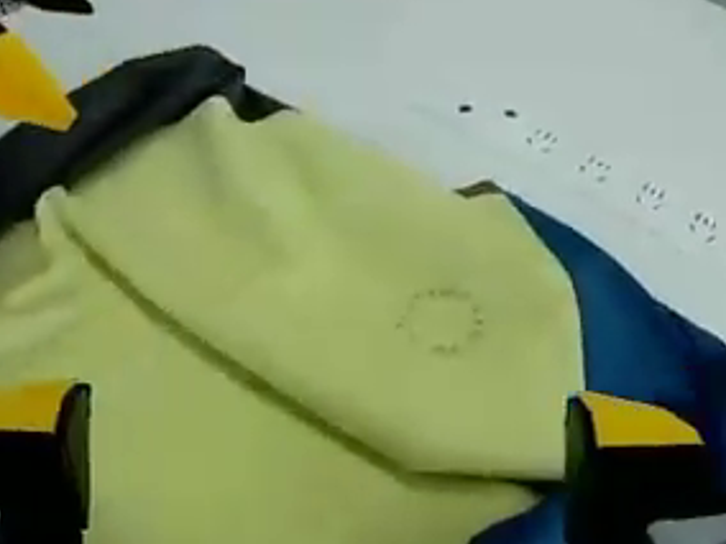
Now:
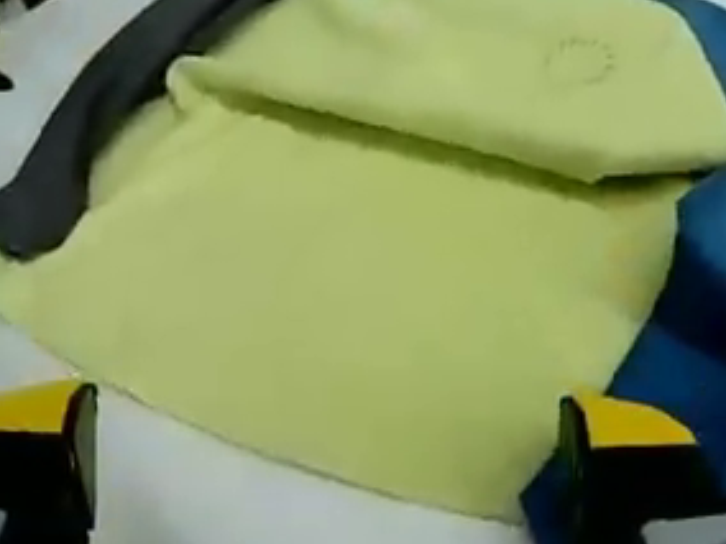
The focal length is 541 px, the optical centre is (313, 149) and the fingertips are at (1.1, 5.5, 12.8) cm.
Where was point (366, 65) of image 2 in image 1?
[225, 258]
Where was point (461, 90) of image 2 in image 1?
[307, 324]
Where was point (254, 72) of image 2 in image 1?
[111, 241]
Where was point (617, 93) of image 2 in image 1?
[467, 373]
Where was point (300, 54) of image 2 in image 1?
[165, 223]
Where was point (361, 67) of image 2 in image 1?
[219, 261]
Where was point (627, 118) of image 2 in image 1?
[464, 412]
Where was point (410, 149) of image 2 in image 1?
[240, 376]
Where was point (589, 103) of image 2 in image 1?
[432, 380]
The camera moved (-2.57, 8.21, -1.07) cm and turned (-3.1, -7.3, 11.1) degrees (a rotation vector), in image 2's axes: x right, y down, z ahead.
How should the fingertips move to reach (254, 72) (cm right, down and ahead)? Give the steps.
Same point in image 1: (111, 241)
Lens distortion: small
Without the rotation = (111, 241) rotated by (3.1, 7.3, -11.1) degrees = (205, 237)
Disparity in y = 237 - 72 = 165 px
Pixels from centre = 237 - 149 = 88 px
Depth = (focal length · move down - pixels from centre · move ahead) / disparity = (541 · 8.21 - 88 · (-1.07)) / 165 = (4441.61 - (-94.16)) / 165 = 4535.77 / 165 = 27.5 cm
Right of the camera = (x - centre x) · depth / focal length = (254 - 313) · 27.5 / 541 = -3.0 cm
Down from the camera = (y - centre y) · depth / focal length = (72 - 149) · 27.5 / 541 = -3.9 cm
Offset = (right, down, depth) - fingertips = (-3.0, -3.9, 27.5) - (1.1, 5.5, 12.8) = (-4.1, -9.4, 14.7) cm
Between the fingers? no
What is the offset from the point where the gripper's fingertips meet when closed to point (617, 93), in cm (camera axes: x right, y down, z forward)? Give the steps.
Same point in image 1: (467, 373)
Lens distortion: too large to triangulate
Estimated depth ≈ 18.9 cm
Right of the camera ≈ 12.0 cm
Down from the camera ≈ -2.2 cm
Offset = (right, down, depth) - fingertips = (12.0, -2.2, 18.9) - (1.1, 5.5, 12.8) = (10.9, -7.7, 6.1) cm
Between the fingers? no
